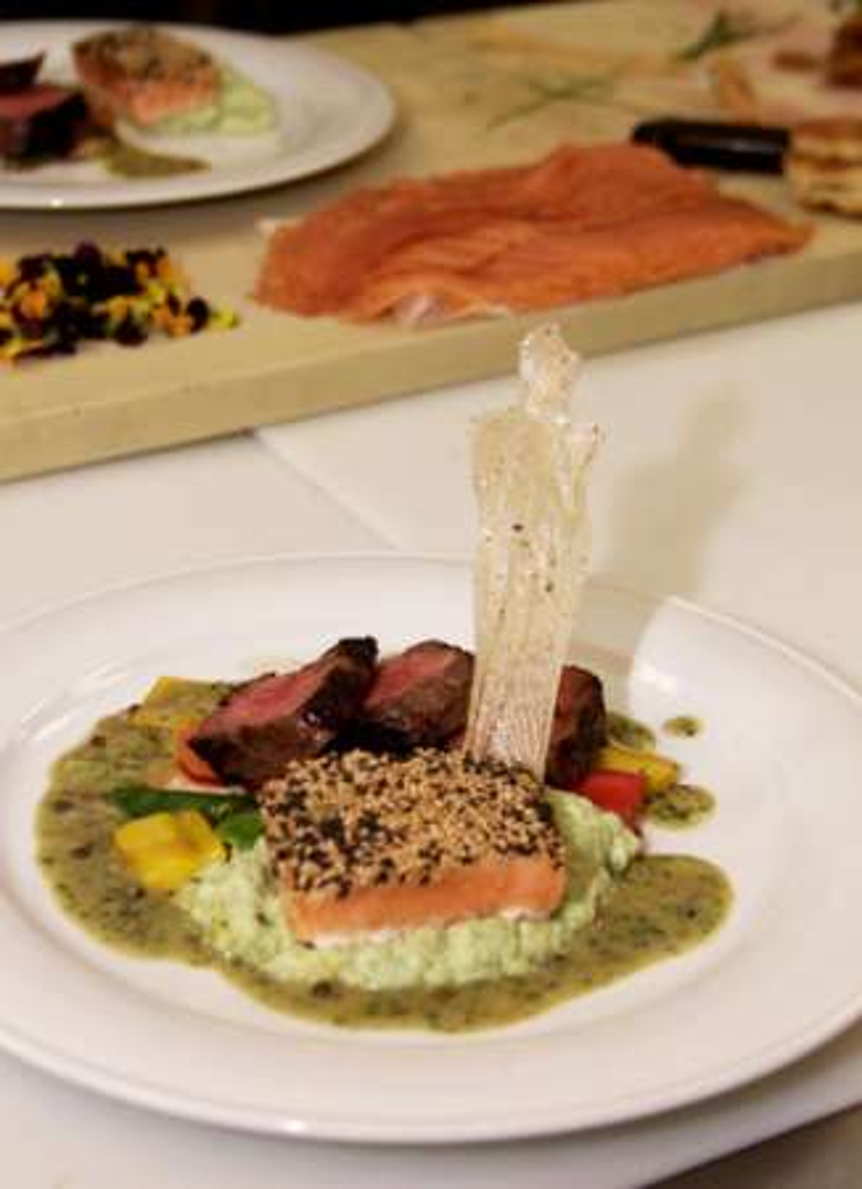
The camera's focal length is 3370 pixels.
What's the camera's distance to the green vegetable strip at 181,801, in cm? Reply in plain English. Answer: It's about 95.6 cm away.
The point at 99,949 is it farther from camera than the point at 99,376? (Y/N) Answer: N
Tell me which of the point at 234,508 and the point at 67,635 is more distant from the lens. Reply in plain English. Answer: The point at 234,508 is further away.
